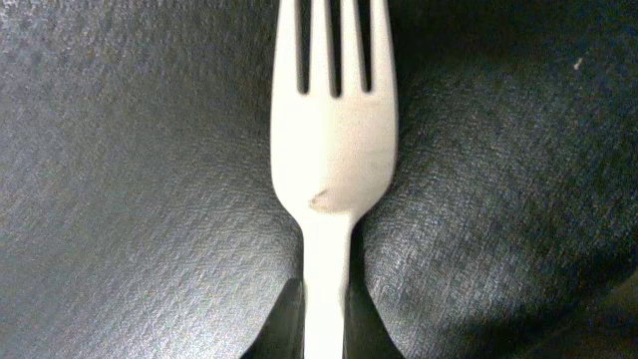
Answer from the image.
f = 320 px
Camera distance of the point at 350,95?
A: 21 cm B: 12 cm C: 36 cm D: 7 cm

D

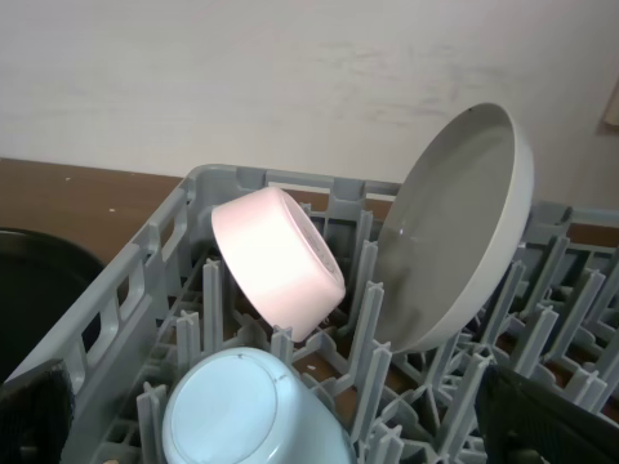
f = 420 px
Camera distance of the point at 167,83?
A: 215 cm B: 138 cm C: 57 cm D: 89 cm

C

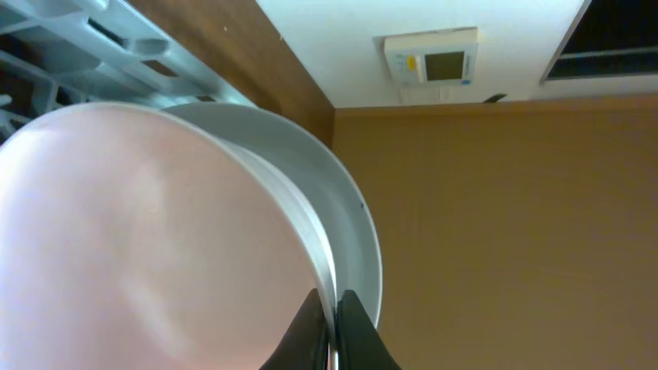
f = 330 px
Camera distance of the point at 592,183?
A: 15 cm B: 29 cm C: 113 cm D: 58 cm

D

